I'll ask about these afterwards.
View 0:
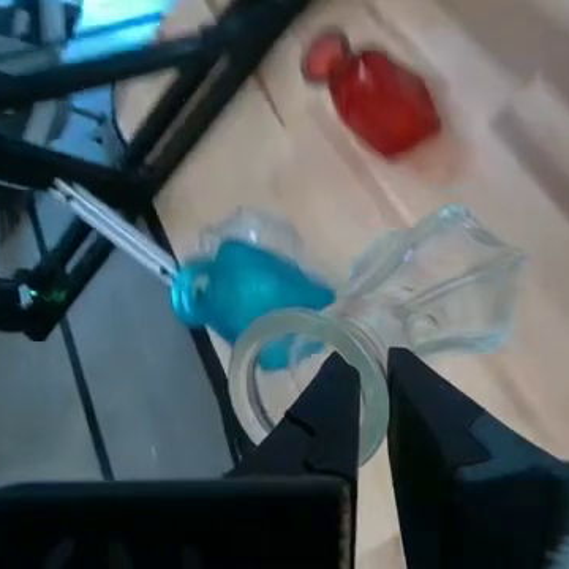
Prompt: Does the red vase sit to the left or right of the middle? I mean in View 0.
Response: Right.

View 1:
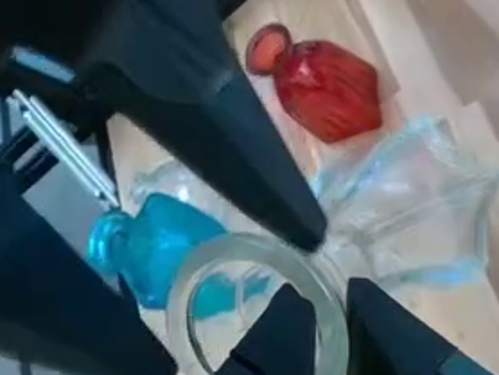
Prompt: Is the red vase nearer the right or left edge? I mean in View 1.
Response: Right.

